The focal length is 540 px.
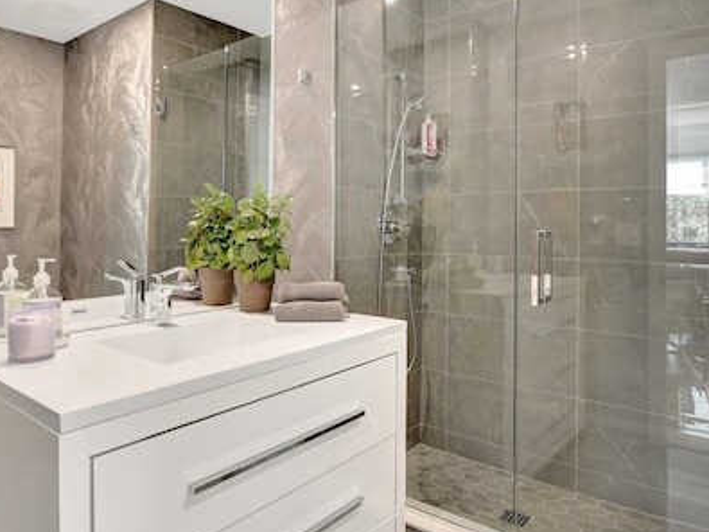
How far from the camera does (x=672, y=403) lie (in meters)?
2.10

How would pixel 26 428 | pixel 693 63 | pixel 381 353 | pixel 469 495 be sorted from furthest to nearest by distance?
pixel 469 495
pixel 693 63
pixel 381 353
pixel 26 428

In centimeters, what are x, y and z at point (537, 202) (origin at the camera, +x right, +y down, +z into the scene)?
(76, -27, 228)

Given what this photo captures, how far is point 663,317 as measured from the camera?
2.11 metres

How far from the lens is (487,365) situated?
2.53 meters

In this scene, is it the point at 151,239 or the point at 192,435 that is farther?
the point at 151,239

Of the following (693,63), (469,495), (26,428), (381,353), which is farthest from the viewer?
(469,495)

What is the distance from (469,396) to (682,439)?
843 mm

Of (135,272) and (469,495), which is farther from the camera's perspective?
(469,495)

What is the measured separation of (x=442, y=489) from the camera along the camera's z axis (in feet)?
7.71

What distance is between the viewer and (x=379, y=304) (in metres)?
2.41

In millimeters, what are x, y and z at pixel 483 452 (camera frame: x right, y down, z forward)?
(580, 831, 2554)

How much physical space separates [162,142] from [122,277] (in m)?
0.41

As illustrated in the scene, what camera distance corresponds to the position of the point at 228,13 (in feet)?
5.56

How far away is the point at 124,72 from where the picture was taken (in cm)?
142

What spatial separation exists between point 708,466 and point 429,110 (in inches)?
69.4

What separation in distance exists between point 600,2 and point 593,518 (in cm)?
199

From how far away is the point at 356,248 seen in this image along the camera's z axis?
2265 mm

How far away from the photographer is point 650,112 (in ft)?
6.72

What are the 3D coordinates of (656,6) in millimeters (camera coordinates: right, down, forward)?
(1140, -986, 2011)

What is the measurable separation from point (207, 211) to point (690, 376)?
182 cm

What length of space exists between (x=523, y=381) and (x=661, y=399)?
0.51m

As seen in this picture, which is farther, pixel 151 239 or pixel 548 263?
pixel 548 263
